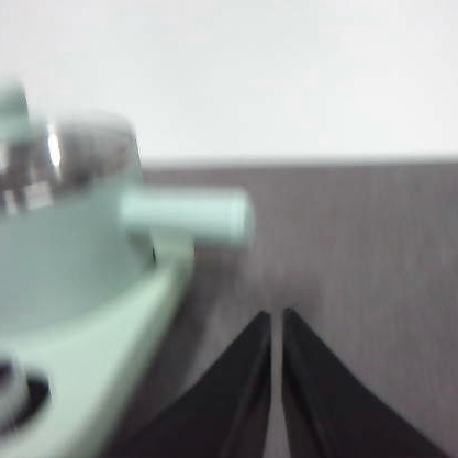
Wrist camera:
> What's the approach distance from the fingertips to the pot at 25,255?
14.7 cm
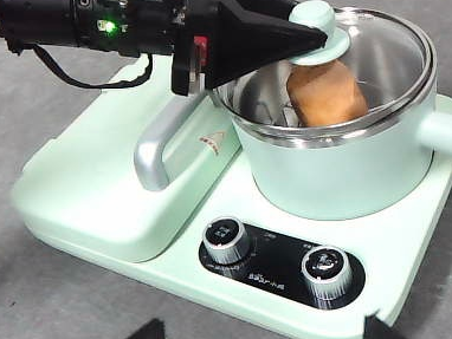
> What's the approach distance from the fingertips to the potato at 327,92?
28.4 cm
